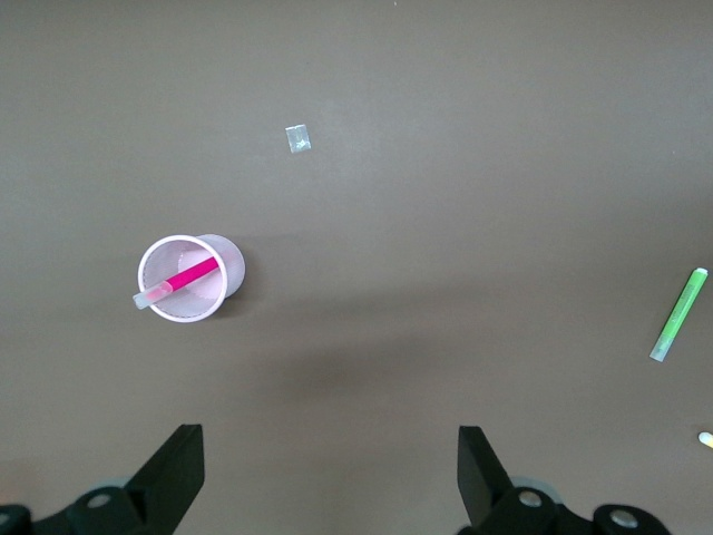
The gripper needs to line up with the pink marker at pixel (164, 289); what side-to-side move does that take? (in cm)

left by 19.0 cm

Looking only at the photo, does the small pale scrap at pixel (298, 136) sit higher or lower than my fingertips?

higher

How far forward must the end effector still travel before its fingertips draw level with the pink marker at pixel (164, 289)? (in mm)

278 mm

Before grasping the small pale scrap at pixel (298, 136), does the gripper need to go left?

yep

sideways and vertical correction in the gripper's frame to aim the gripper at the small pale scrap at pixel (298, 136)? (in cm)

left by 6.4 cm / up by 19.2 cm

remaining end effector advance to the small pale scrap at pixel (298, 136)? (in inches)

14.3 in

